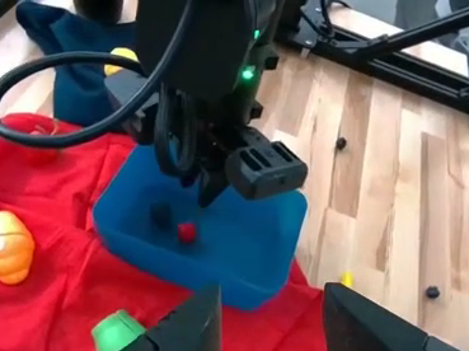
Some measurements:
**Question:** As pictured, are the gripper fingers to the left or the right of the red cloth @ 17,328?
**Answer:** right

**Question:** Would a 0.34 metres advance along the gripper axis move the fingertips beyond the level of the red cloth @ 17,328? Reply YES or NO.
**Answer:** YES

